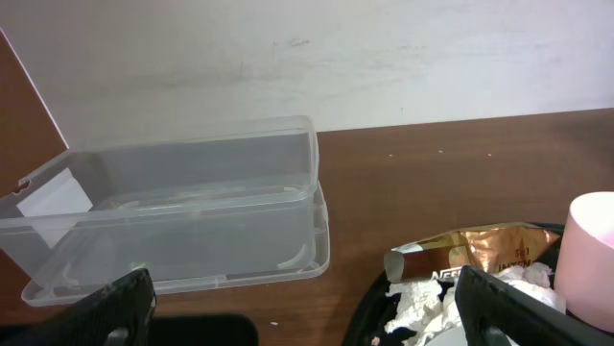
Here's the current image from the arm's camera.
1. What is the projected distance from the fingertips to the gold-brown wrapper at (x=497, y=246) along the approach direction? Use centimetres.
Looks like 13.9 centimetres.
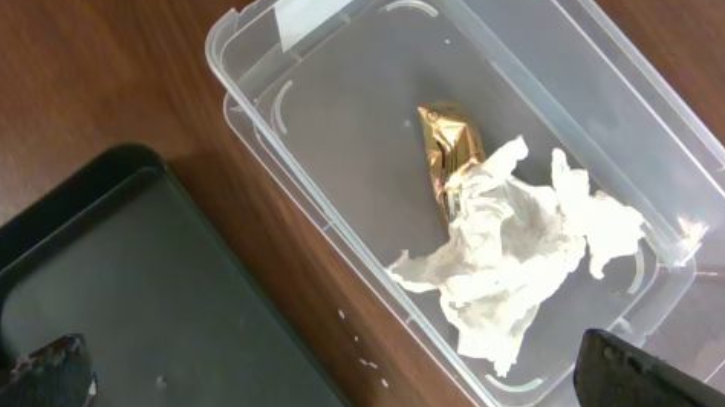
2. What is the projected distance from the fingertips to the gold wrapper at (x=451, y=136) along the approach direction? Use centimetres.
Looks like 24.2 centimetres.
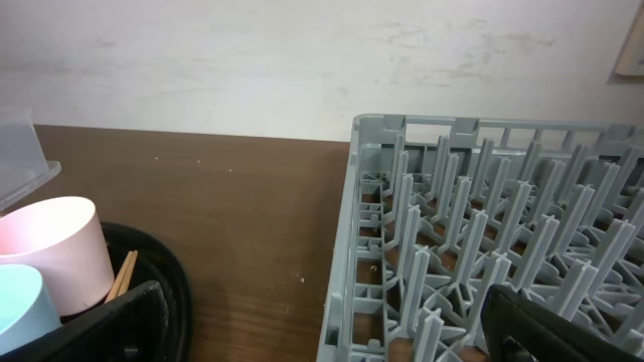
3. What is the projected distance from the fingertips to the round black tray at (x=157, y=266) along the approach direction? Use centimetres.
Looks like 18.8 centimetres.
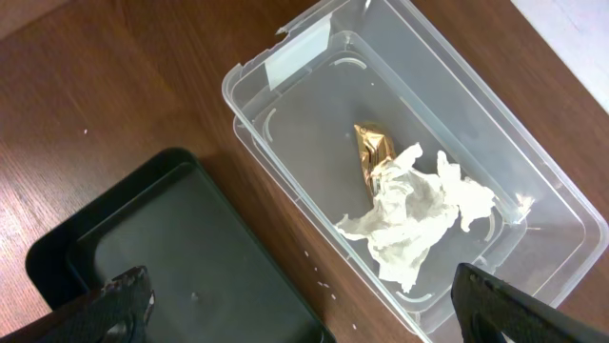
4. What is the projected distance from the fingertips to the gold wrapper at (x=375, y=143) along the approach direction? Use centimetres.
Looks like 24.0 centimetres.
